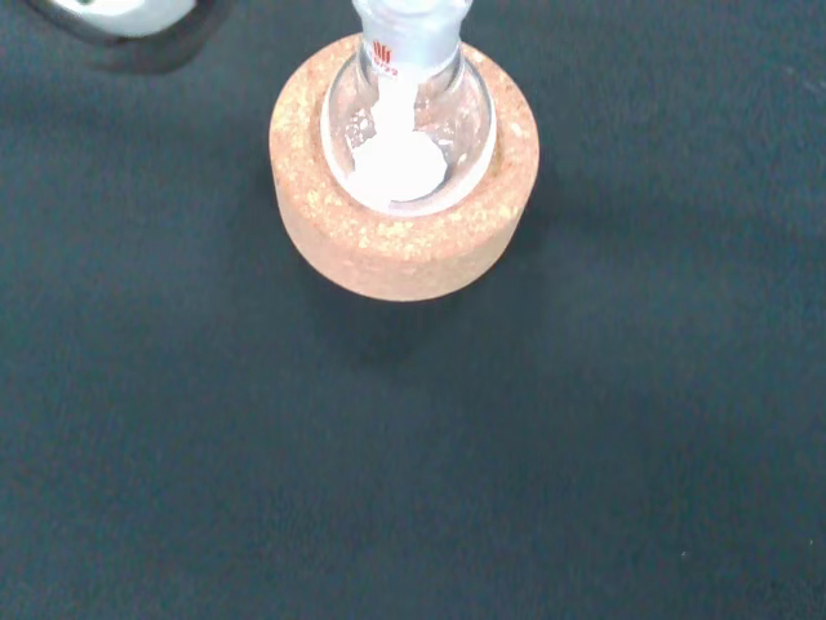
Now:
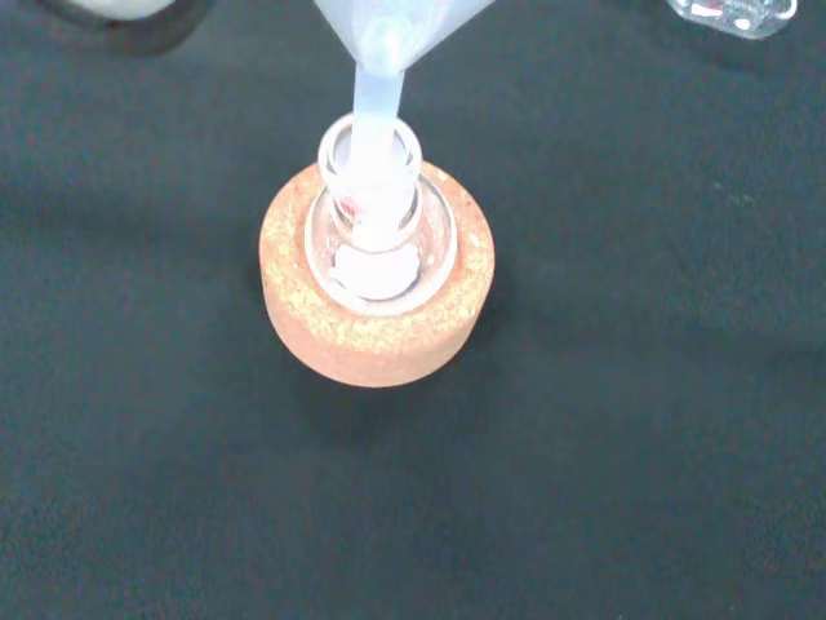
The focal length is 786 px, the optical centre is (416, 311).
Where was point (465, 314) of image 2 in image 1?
[506, 213]
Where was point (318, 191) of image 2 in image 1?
[334, 74]
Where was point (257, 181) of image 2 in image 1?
[265, 71]
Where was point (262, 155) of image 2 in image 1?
[270, 41]
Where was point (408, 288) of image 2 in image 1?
[439, 188]
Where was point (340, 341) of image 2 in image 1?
[362, 245]
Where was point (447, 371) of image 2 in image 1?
[484, 282]
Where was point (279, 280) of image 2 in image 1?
[292, 177]
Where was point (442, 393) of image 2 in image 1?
[478, 307]
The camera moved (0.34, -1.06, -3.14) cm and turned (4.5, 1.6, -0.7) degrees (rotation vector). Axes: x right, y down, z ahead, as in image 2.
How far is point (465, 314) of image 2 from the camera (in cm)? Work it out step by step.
Match in image 1: (506, 213)
Lens distortion: small
Without the rotation = (506, 213) rotated by (-4.5, -1.6, 0.7) degrees = (484, 276)
Disparity in y = 276 − 314 = -38 px
Pixels from centre = 276 − 311 = -35 px
Depth = (focal length × move down − pixels from centre × move ahead) ÷ disparity = (786 × (-1.06) − (-35) × (-3.14)) ÷ (-38) = (-833.16 − 109.9) ÷ (-38) = -943.06 ÷ (-38) = 24.8 cm
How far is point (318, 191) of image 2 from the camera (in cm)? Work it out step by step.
Match in image 1: (334, 74)
Lens distortion: small
Without the rotation = (334, 74) rotated by (-4.5, -1.6, 0.7) degrees = (316, 138)
Disparity in y = 138 − 191 = -53 px
Pixels from centre = 138 − 311 = -173 px
Depth = (focal length × move down − pixels from centre × move ahead) ÷ disparity = (786 × (-1.06) − (-173) × (-3.14)) ÷ (-53) = (-833.16 − 543.22) ÷ (-53) = -1376.38 ÷ (-53) = 26.0 cm
